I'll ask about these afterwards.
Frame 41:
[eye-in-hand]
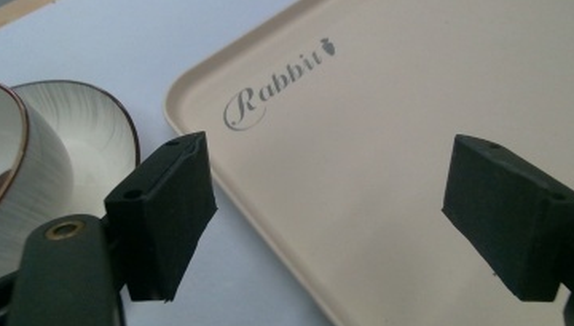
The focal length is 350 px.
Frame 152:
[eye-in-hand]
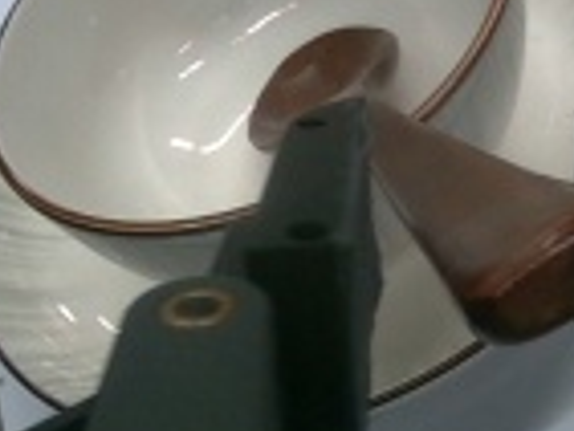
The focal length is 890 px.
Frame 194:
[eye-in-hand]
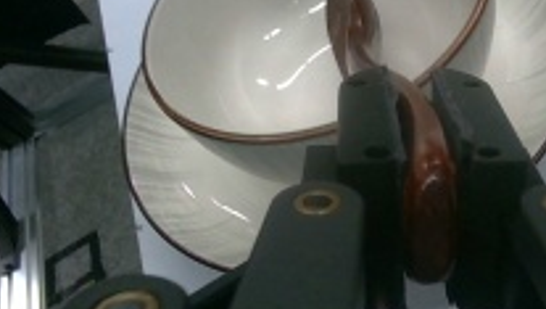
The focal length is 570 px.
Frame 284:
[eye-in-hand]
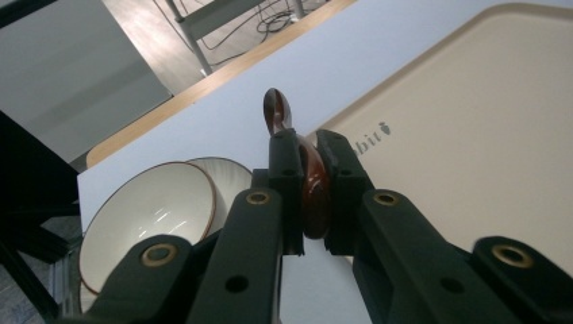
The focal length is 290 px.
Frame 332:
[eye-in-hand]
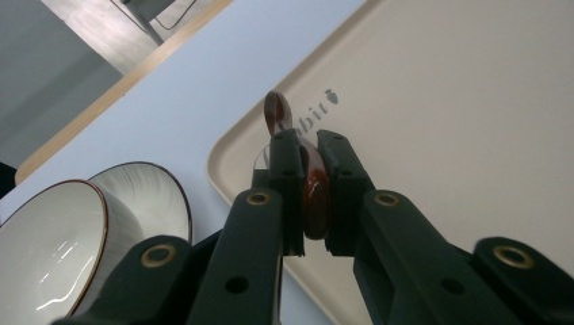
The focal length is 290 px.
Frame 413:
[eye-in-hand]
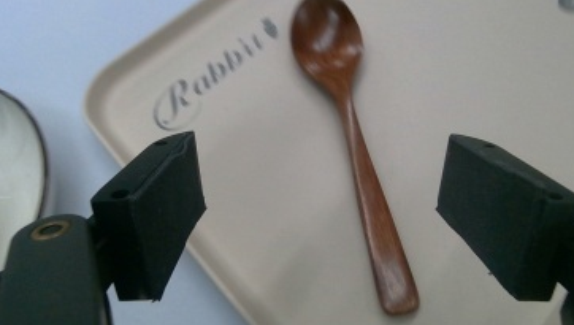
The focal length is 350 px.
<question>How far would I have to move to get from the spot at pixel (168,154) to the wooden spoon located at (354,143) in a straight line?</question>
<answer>Roughly 0.107m.</answer>
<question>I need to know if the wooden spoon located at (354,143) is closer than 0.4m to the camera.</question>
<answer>Yes.</answer>
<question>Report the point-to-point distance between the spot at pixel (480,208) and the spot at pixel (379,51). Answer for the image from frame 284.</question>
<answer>Roughly 0.266m.</answer>
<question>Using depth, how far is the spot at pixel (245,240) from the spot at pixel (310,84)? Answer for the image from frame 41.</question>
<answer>Roughly 0.116m.</answer>
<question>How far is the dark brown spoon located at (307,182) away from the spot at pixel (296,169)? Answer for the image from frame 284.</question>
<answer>Roughly 0.006m.</answer>
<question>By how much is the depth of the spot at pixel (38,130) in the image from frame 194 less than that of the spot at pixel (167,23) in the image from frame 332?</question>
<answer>0.857m.</answer>
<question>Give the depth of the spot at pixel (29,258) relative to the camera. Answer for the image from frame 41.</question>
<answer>Roughly 0.064m.</answer>
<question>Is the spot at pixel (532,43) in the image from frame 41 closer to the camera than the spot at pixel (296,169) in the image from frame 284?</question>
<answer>No.</answer>
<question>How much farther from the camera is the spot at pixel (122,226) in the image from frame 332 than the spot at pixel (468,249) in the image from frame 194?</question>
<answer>0.093m.</answer>
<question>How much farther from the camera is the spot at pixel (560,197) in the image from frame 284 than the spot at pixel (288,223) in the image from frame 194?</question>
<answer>0.140m.</answer>
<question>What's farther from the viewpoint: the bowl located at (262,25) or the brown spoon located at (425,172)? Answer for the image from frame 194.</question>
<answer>The bowl.</answer>
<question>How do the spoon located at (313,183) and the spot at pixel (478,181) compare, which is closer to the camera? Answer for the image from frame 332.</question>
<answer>The spoon located at (313,183).</answer>
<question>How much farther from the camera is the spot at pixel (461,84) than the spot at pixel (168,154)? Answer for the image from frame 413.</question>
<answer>Roughly 0.096m.</answer>
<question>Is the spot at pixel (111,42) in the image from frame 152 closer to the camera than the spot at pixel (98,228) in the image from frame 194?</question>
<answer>Yes.</answer>
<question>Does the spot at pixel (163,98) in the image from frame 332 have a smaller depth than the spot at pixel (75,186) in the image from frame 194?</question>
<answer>Yes.</answer>
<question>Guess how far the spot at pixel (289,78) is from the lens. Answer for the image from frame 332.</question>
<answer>Roughly 0.277m.</answer>
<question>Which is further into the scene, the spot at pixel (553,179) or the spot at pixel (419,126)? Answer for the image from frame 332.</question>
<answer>The spot at pixel (419,126).</answer>
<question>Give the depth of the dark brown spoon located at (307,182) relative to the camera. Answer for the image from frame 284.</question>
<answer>Roughly 0.090m.</answer>
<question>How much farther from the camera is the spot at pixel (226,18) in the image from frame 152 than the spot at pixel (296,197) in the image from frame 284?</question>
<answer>0.145m.</answer>
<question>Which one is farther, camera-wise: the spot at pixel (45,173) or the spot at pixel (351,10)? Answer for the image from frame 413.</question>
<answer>The spot at pixel (351,10).</answer>
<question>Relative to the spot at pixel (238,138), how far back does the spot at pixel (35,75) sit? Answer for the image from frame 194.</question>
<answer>Roughly 1.492m.</answer>
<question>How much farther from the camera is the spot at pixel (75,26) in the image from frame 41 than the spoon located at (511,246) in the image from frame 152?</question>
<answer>0.254m.</answer>
